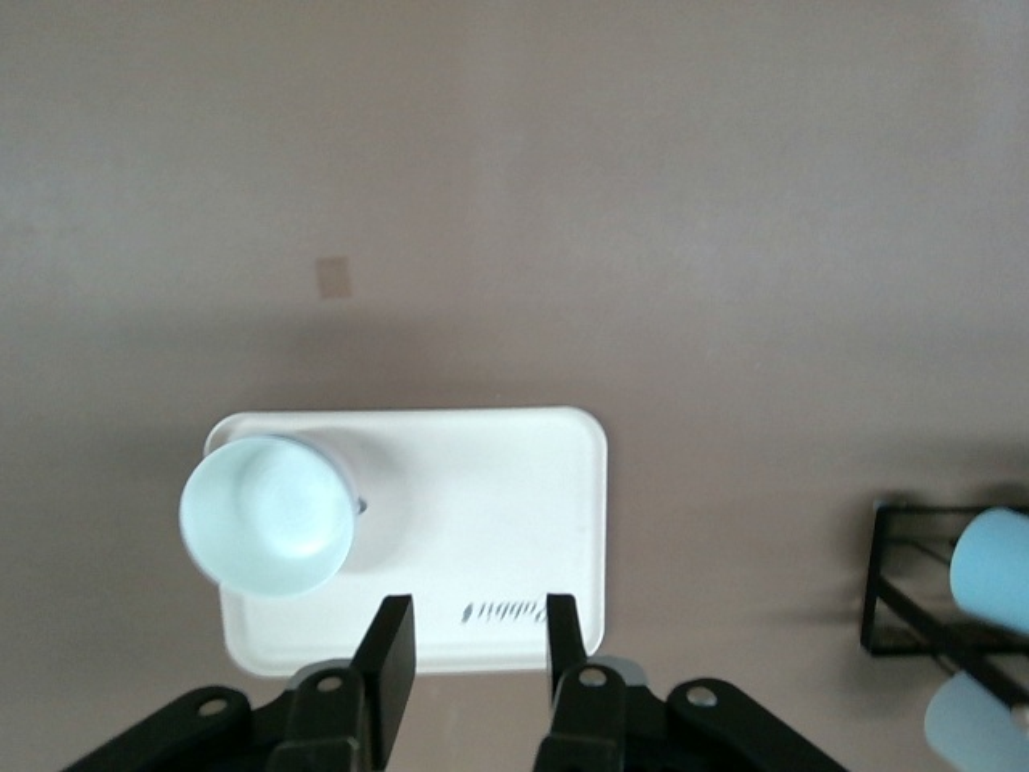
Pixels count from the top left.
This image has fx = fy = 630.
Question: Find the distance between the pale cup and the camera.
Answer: Maybe 0.474 m.

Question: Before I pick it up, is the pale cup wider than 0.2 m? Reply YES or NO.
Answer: NO.

